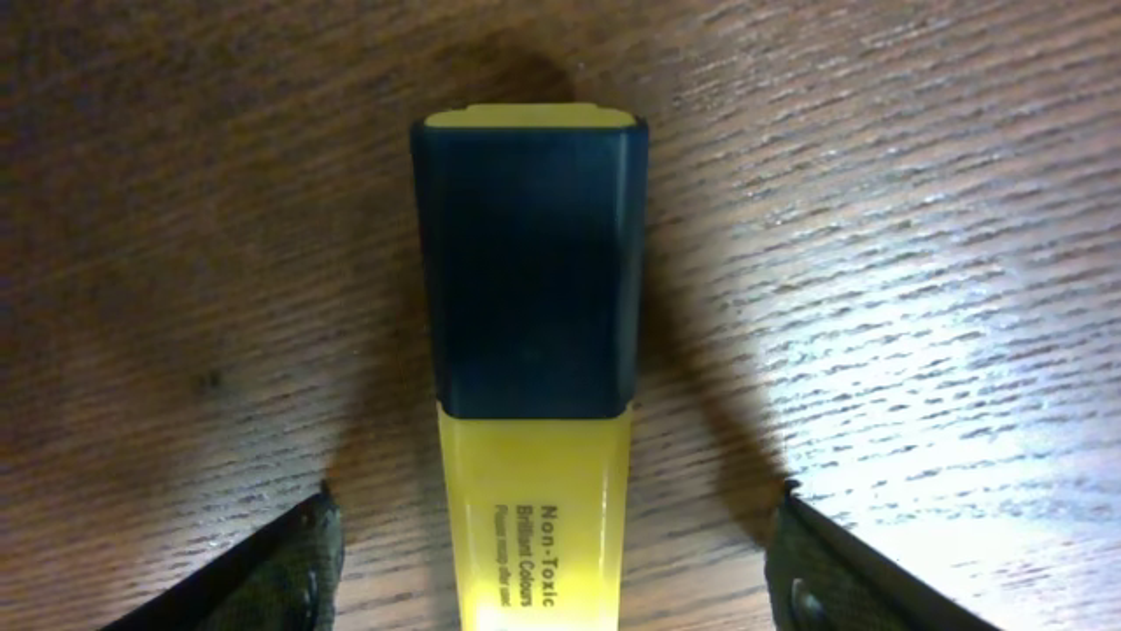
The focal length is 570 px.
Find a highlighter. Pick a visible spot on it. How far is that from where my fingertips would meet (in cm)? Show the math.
Where the fingertips would meet: at (554, 522), depth ≈ 9.5 cm
Highlighter: at (528, 169), depth ≈ 5.8 cm
Ahead = object depth - fingertip depth = 5.8 - 9.5 = -3.7 cm
Right of the fingertips ≈ -0.3 cm
Down from the fingertips ≈ -4.9 cm
Total distance = sqrt(ahead^2 + right^2 + down^2) = sqrt((-3.7)^2 + (-0.3)^2 + (-4.9)^2) = 6.1 cm
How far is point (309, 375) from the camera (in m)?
0.087
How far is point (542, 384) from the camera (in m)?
0.067
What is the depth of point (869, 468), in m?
0.093
